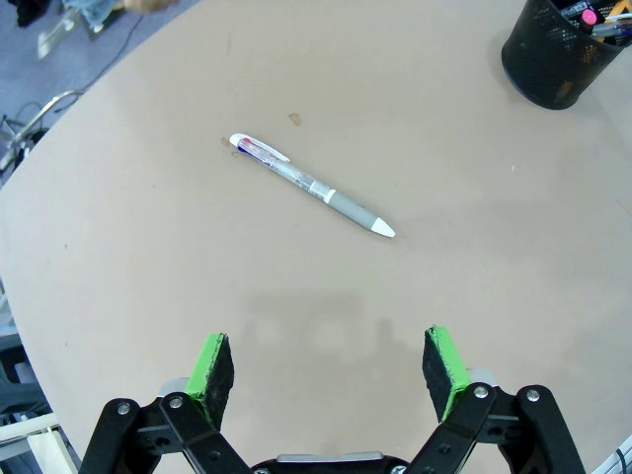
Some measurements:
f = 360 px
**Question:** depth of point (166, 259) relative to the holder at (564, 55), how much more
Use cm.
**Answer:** 9.4 centimeters

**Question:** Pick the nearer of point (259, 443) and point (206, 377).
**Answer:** Point (206, 377)

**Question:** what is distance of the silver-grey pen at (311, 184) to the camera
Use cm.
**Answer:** 24.7 centimeters

